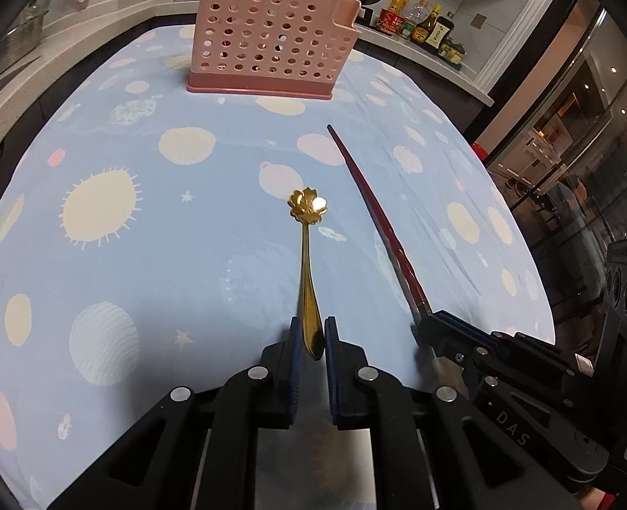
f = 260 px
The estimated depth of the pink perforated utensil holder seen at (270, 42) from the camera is 0.194 m.
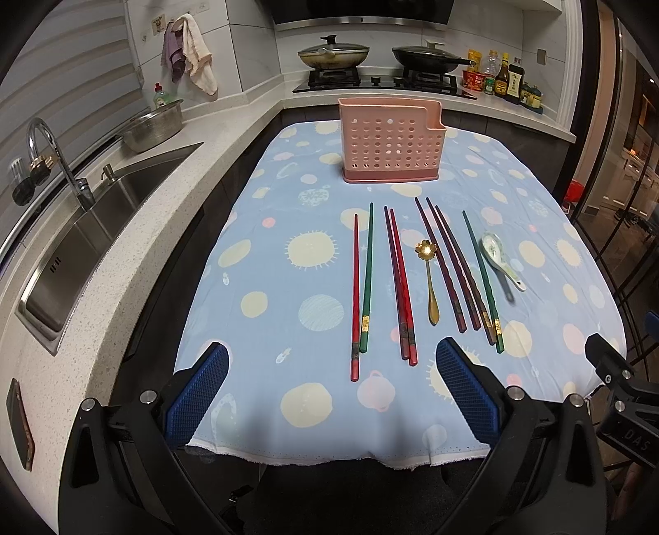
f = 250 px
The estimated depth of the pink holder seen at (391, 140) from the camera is 0.371 m.
